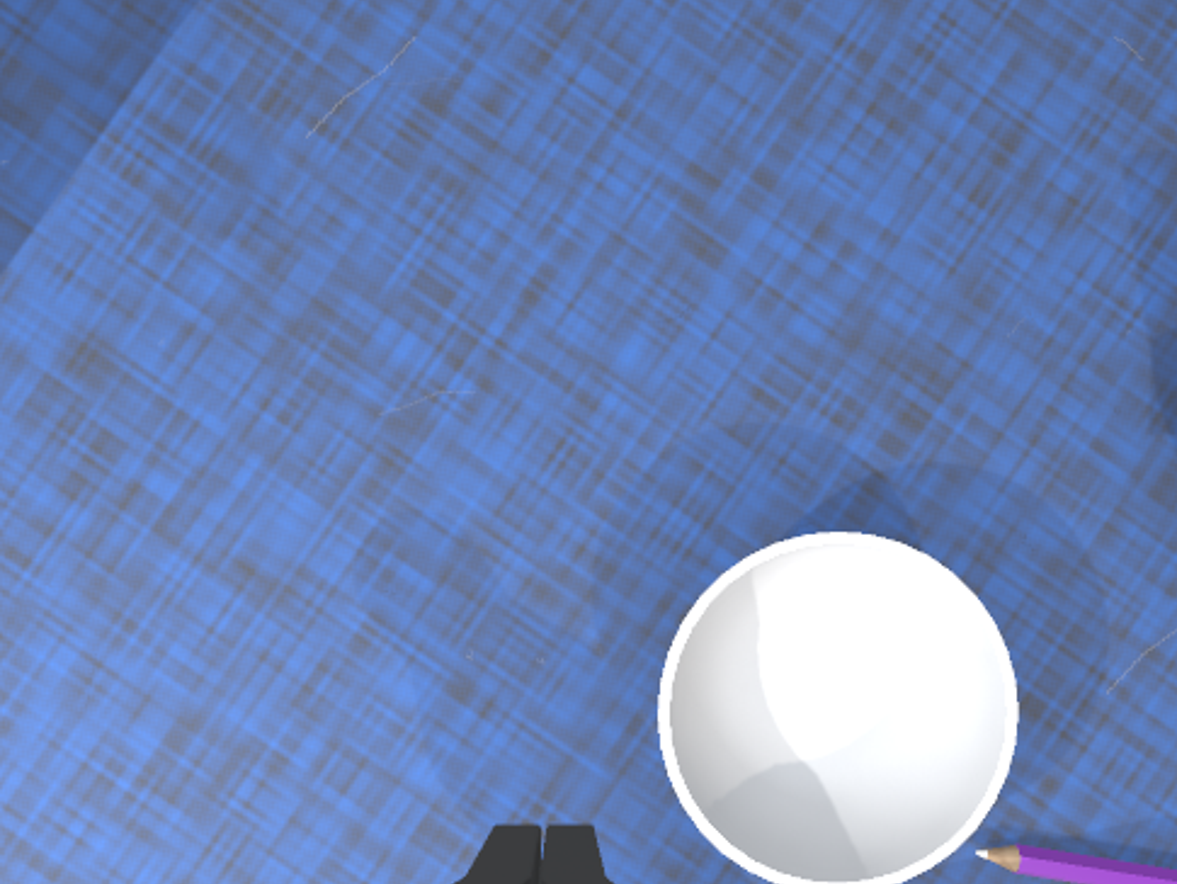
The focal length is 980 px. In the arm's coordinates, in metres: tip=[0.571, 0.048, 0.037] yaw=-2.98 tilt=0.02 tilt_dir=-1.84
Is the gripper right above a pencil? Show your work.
Pencil: pixel (1117, 875)
Going straight down, the gripper lands at: (569, 679)
Error right in the image ≈ 0.157 m
Error up in the image ≈ -0.054 m
Image right, in the arm's axes = (cos(yaw), sin(yaw)) = (cos(-2.98), sin(-2.98)) = (-0.987, -0.161)
Image up, in the arm's axes = (-sin(yaw), cos(yaw)) = (0.161, -0.987)
Move = error right · image right + error up · image up = 0.157 · (-0.987, -0.161) + (-0.054) · (0.161, -0.987) = (-0.164, 0.028) m
Target = tip + move = (0.571, 0.048) + (-0.164, 0.028) = (0.407, 0.076) m
Length of the move = √((-0.164)² + 0.028²) = 0.166 m
Lined up (within 0.02 m)? 0.166 ≥ 0.02, so no
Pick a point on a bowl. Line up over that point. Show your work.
Bowl: pixel (838, 712)
Going straight down, the gripper lands at: (569, 679)
Error right in the image ≈ 0.078 m
Error up in the image ≈ -0.009 m
Image right, in the arm's axes = (cos(yaw), sin(yaw)) = (cos(-2.98), sin(-2.98)) = (-0.987, -0.161)
Image up, in the arm's axes = (-sin(yaw), cos(yaw)) = (0.161, -0.987)
Move = error right · image right + error up · image up = 0.078 · (-0.987, -0.161) + (-0.009) · (0.161, -0.987) = (-0.078, -0.004) m
Target = tip + move = (0.571, 0.048) + (-0.078, -0.004) = (0.493, 0.044) m
Length of the move = √((-0.078)² + (-0.004)²) = 0.078 m
Lined up to begin with (within 0.02 m)? 0.078 ≥ 0.02, so no
